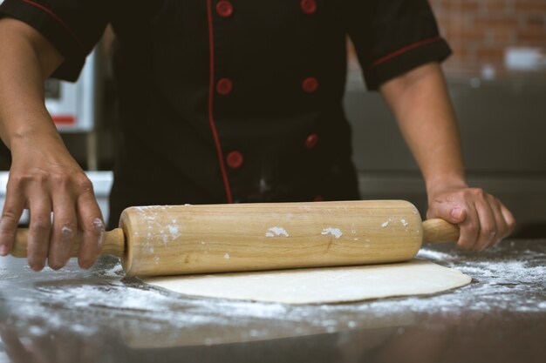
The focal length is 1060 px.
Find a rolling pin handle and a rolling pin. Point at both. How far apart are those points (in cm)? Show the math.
Rolling pin handle: pixel (107, 243), depth ≈ 95.8 cm
Rolling pin: pixel (262, 235), depth ≈ 99.3 cm
Gap across the image ≈ 14.0 cm
Depth gap = 99.3 - 95.8 = 3.5 cm
Total distance = √(gap across the image² + depth gap²) = √(14.0² + 3.5²) = 14.4 cm
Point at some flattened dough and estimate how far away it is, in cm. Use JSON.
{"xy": [319, 283], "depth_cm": 95.7}
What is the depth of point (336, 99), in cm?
130.8
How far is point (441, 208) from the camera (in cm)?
111.1
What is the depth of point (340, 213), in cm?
103.0
